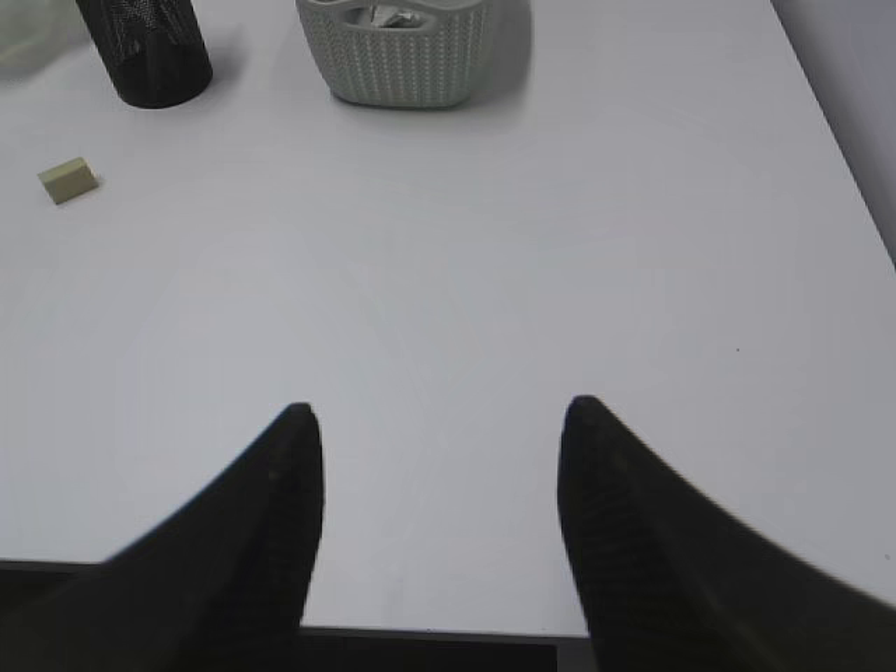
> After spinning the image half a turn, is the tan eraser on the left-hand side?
no
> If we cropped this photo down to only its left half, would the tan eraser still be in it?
yes
